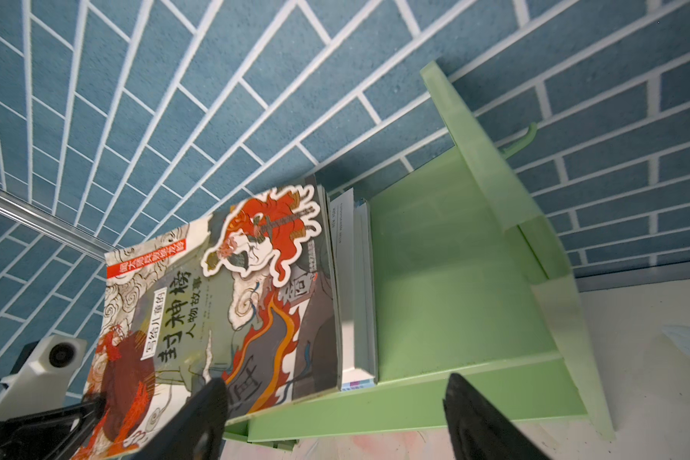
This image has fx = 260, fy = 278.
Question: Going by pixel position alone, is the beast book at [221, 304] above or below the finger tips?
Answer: Above.

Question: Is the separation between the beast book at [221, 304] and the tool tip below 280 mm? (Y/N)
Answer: Y.

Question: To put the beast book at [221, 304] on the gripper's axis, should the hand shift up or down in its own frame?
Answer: Down.

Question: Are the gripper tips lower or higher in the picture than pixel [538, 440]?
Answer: Higher.

